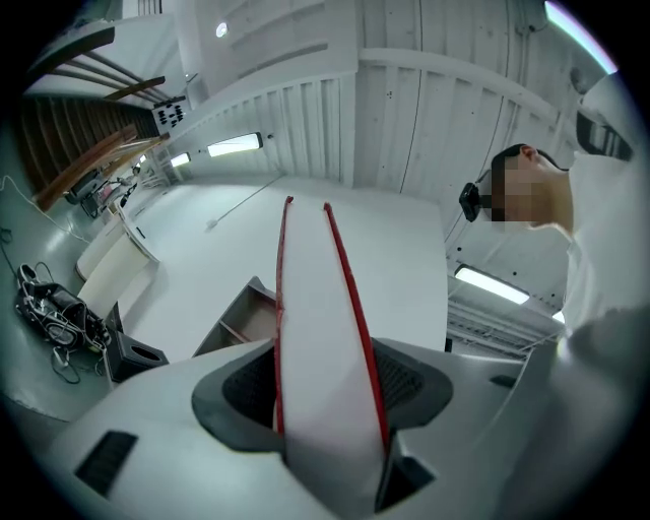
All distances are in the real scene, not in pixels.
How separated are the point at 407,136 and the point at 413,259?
1.201 m

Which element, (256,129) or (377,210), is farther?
(256,129)

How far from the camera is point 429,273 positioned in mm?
844

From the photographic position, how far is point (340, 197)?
1497 mm

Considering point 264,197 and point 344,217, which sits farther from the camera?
point 264,197

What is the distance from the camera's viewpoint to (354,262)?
94.8 centimetres

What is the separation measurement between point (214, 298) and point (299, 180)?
1.738 metres

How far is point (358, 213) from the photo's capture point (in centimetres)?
128.9

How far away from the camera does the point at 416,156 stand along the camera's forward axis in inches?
46.92

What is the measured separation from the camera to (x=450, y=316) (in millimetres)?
2285

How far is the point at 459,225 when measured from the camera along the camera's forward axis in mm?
1408

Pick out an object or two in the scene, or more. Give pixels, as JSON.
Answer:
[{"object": "book", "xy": [312, 305]}]

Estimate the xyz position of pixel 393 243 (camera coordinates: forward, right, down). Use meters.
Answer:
(1.032, 0.491, -0.130)

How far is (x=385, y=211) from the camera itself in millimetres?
1289

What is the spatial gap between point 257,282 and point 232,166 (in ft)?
9.527

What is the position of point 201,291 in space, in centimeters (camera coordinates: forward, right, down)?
(87.0, -83.8, 20.9)

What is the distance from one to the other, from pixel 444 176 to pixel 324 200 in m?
1.252

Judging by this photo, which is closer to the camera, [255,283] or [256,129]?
[255,283]
